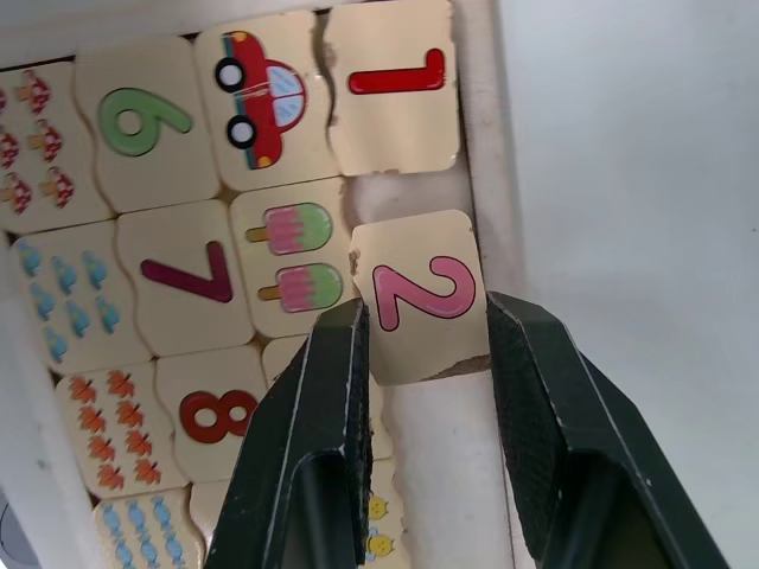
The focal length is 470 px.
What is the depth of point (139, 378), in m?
0.118
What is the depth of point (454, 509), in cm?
12.8
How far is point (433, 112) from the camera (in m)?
0.102
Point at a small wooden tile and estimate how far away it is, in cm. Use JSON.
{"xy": [178, 255], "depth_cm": 11.0}
